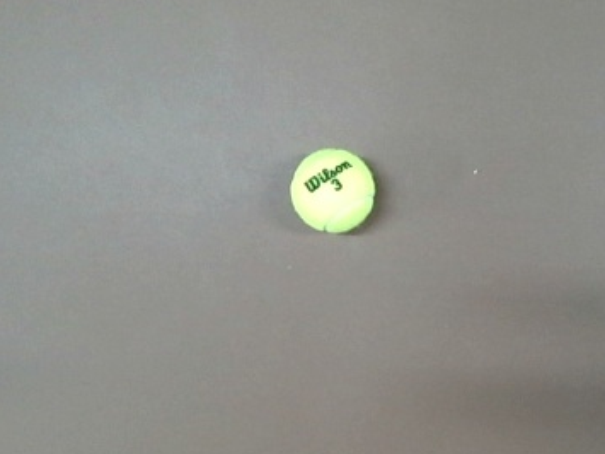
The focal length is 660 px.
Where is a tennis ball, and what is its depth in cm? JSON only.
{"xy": [334, 181], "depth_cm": 52.2}
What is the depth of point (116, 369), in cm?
61.0
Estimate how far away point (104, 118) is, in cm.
57.8
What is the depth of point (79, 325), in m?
0.605
